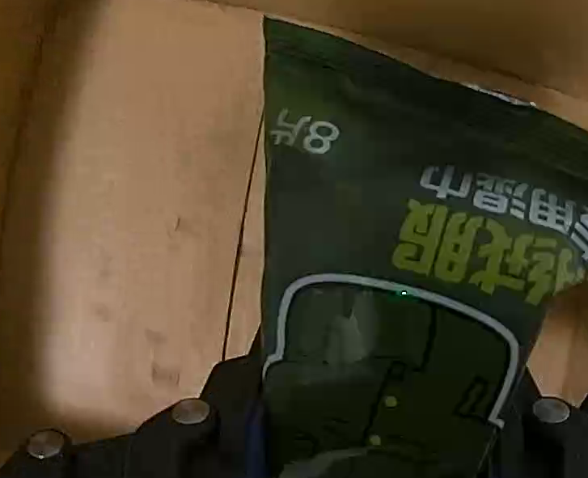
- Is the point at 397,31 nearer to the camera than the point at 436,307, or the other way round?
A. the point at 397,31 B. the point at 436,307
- B
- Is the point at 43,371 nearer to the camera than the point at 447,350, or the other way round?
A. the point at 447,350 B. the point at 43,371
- A
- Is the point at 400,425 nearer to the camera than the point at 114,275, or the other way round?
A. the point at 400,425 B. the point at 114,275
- A
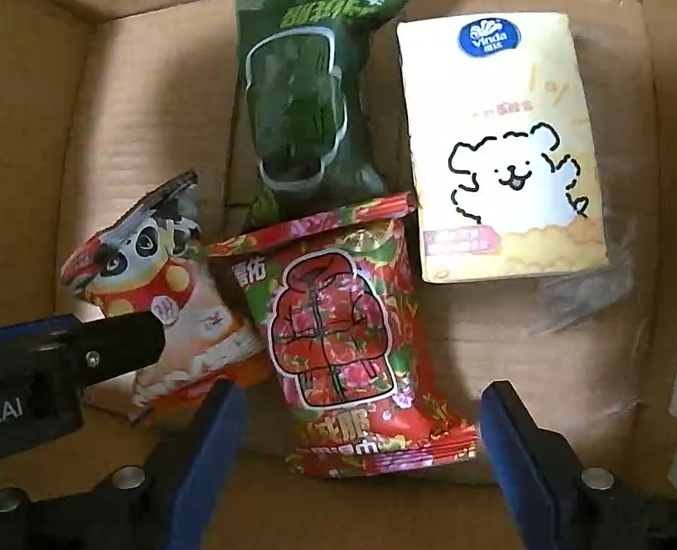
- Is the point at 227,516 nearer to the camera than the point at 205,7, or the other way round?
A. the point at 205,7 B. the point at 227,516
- B
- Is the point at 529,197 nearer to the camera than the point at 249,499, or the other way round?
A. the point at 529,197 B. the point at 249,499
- A
